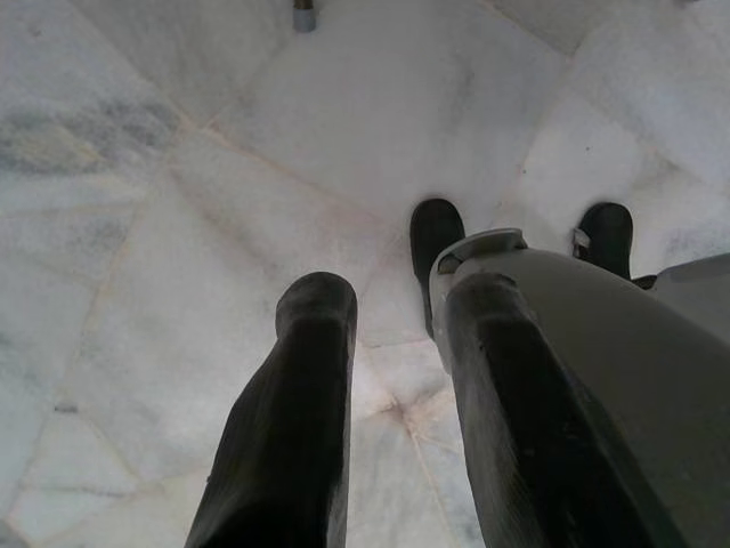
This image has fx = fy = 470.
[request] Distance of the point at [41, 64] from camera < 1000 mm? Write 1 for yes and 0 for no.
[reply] 1
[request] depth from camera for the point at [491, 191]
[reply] Depth: 56.8 cm.
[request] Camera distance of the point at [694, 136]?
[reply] Roughly 56.4 cm from the viewpoint.
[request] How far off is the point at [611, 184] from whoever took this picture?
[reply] Maybe 56.9 cm.
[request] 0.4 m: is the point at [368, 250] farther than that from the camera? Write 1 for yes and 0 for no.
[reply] 1
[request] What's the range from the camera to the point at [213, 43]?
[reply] It's roughly 53.3 cm from the lens.
